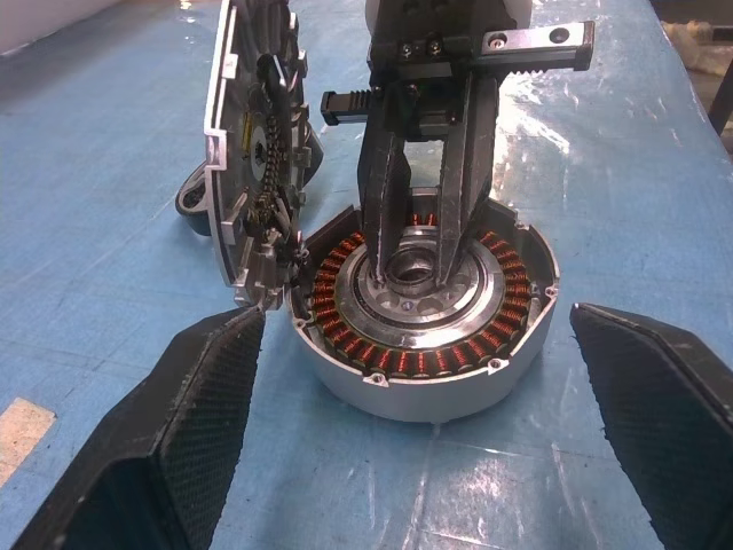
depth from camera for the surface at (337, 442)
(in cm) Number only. 14.9
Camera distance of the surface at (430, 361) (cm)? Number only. 13.9
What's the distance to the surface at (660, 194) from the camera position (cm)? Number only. 21.2
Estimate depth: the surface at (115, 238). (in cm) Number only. 24.9
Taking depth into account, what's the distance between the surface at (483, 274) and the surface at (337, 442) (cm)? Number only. 7.6
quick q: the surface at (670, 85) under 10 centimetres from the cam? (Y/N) N
